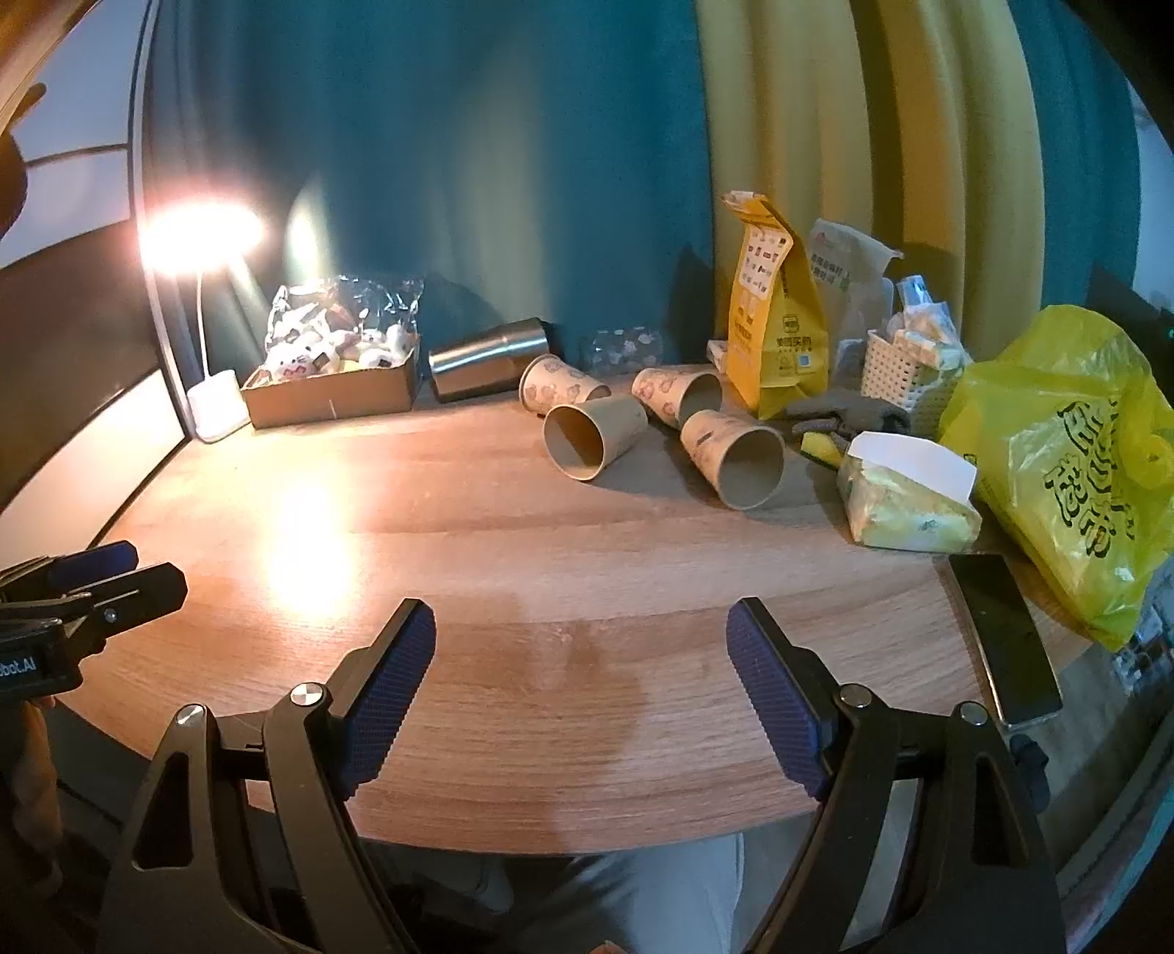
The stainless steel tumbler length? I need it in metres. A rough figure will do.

0.15

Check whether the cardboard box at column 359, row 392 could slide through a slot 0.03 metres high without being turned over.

No

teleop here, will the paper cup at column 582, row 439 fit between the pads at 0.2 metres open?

Yes

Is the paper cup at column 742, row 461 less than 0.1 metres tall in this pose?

Yes

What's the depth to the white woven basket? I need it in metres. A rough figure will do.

0.41

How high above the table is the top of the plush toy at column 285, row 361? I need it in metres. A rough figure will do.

0.11

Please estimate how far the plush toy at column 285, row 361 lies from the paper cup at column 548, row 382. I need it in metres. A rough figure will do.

0.35

